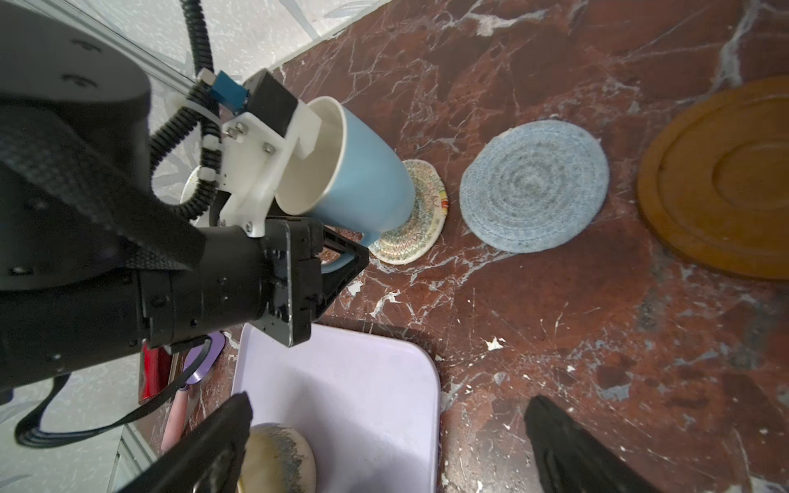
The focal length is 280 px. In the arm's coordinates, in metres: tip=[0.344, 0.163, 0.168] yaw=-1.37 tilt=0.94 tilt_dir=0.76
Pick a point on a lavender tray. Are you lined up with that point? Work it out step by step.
Lavender tray: at (362, 385)
Spot straight below the gripper: (499, 365)
Error right in the picture ≈ -0.136 m
Error up in the picture ≈ -0.024 m
Picture right, in the arm's axes = (cos(yaw), sin(yaw)) = (cos(-1.37), sin(-1.37)) = (0.199, -0.980)
Picture up, in the arm's axes = (-sin(yaw), cos(yaw)) = (0.980, 0.199)
Move = error right * picture right + error up * picture up = -0.136 * (0.199, -0.980) + (-0.024) * (0.980, 0.199) = (-0.051, 0.129) m
New position = tip + move = (0.344, 0.163) + (-0.051, 0.129) = (0.293, 0.292) m
Length of the move = sqrt((-0.051)^2 + 0.129^2) = 0.139 m
Lined up (within 0.02 m)? 0.139 >= 0.02, so no
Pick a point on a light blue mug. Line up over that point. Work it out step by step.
Light blue mug: at (362, 184)
Spot straight below the gripper: (499, 365)
Error right in the picture ≈ -0.053 m
Error up in the picture ≈ 0.117 m
Picture right, in the arm's axes = (cos(yaw), sin(yaw)) = (cos(-1.37), sin(-1.37)) = (0.199, -0.980)
Picture up, in the arm's axes = (-sin(yaw), cos(yaw)) = (0.980, 0.199)
Move = error right * picture right + error up * picture up = -0.053 * (0.199, -0.980) + 0.117 * (0.980, 0.199) = (0.104, 0.075) m
New position = tip + move = (0.344, 0.163) + (0.104, 0.075) = (0.448, 0.238) m
Length of the move = sqrt(0.104^2 + 0.075^2) = 0.128 m
Lined up already (within 0.02 m)? 0.128 >= 0.02, so no
